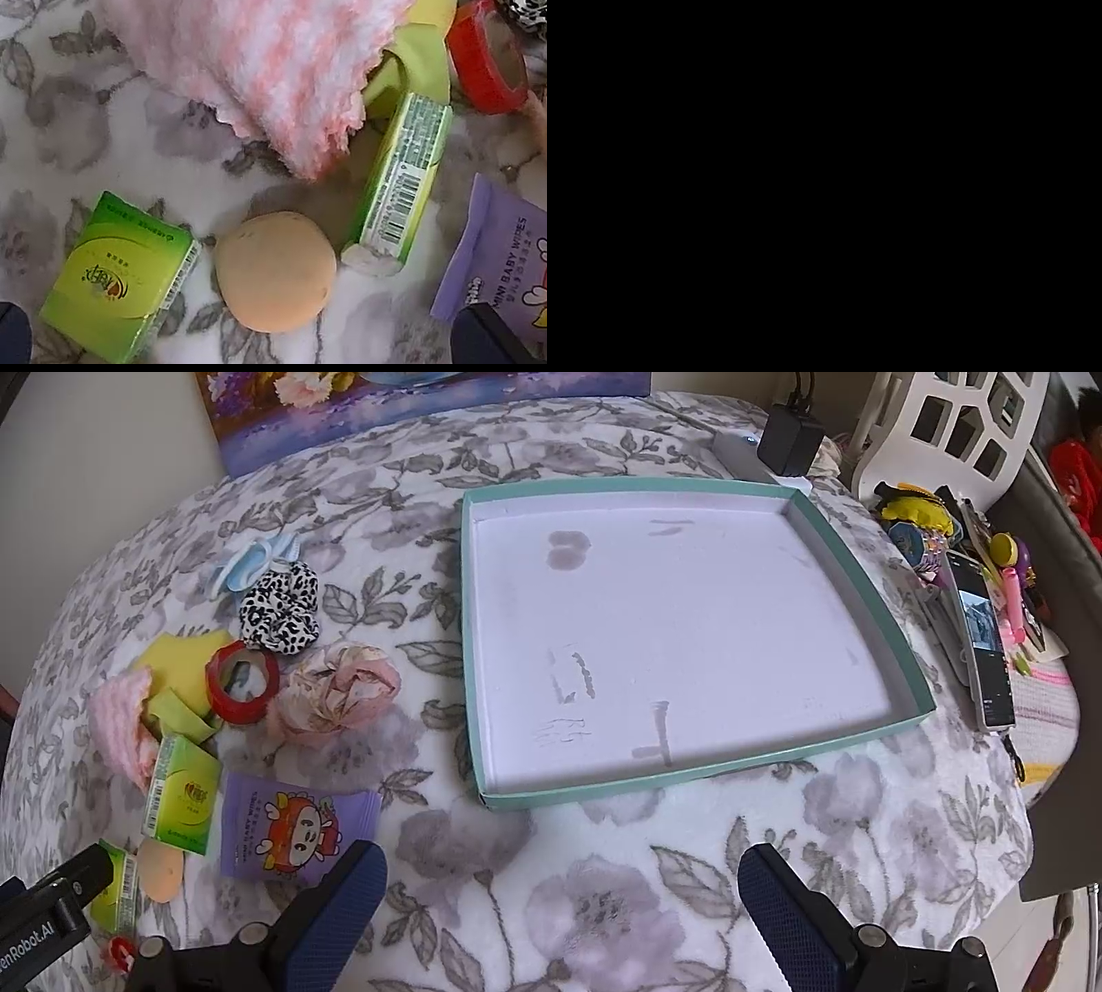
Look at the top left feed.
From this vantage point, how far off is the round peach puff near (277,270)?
Approx. 0.20 metres.
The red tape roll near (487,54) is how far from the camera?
Approx. 0.19 metres.
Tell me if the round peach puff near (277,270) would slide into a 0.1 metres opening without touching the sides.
Yes.
